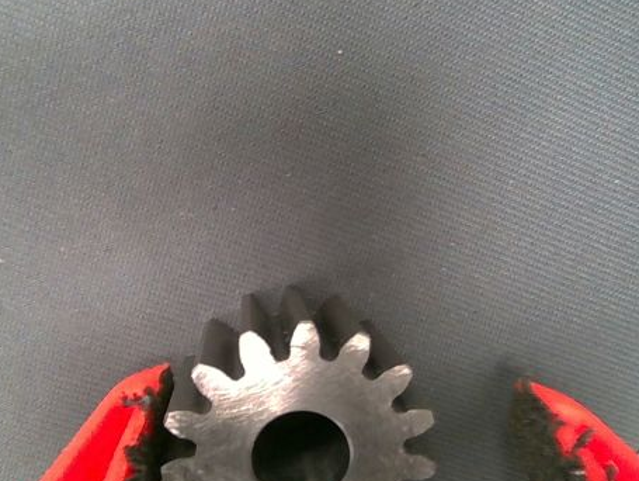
Prompt: I want to know how far the smaller gear at pixel (298, 452) is from the camera. Give it in meters. Return JSON.
Response: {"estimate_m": 0.087}

Prompt: Pixel (54, 224) — depth? Give it in meters. Return JSON.
Response: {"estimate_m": 0.095}

Prompt: Give me the range from the camera to pixel (405, 267). Give it in meters. Return JSON.
Response: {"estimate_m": 0.105}

